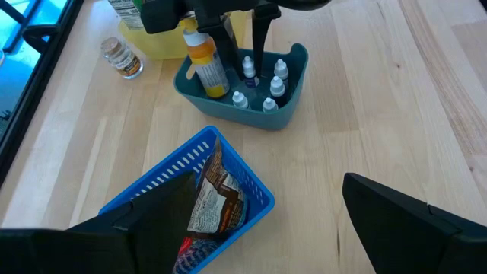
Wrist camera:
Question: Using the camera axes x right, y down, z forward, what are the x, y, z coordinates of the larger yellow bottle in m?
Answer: (-0.051, -0.093, 0.299)

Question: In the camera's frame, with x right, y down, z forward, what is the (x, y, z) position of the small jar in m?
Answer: (-0.194, -0.130, 0.384)

